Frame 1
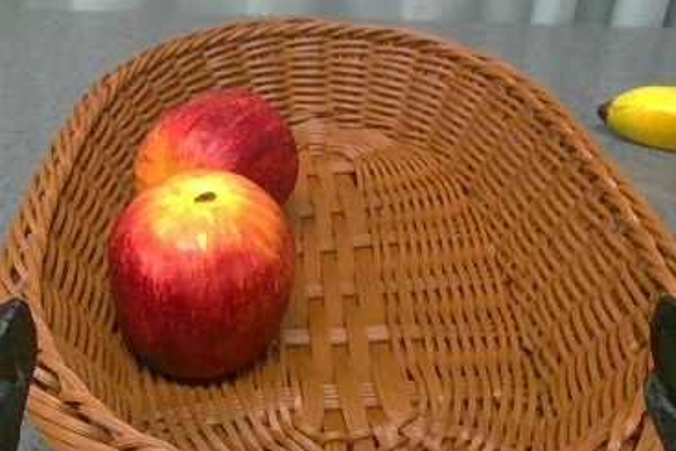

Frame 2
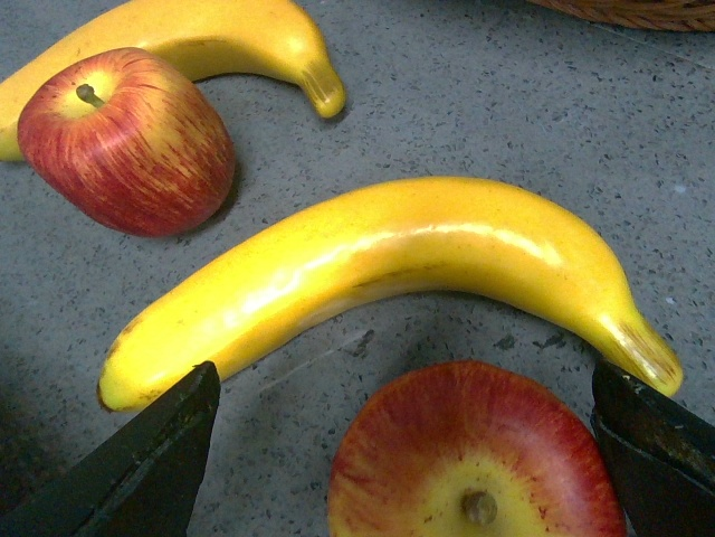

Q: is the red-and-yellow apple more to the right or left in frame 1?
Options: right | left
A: left
